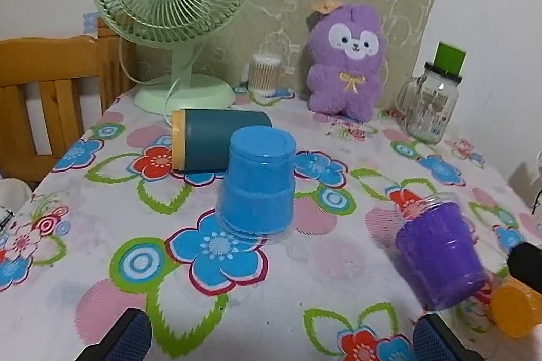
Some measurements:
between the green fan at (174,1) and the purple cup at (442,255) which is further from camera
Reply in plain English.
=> Comparing the purple cup at (442,255) and the green fan at (174,1), the more distant object is the green fan.
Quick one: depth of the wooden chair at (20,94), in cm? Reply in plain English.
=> The wooden chair at (20,94) is at a depth of 50.1 cm.
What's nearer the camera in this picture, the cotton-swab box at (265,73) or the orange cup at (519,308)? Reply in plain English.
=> Comparing how far the cotton-swab box at (265,73) and the orange cup at (519,308) are from the camera, the nearer is the orange cup.
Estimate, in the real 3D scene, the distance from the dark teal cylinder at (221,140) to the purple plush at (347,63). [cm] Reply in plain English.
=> In the real scene, the dark teal cylinder at (221,140) and the purple plush at (347,63) are separated by 30.0 cm, point to point.
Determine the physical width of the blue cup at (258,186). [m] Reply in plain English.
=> Width-wise, the blue cup at (258,186) comes in at 0.060 m.
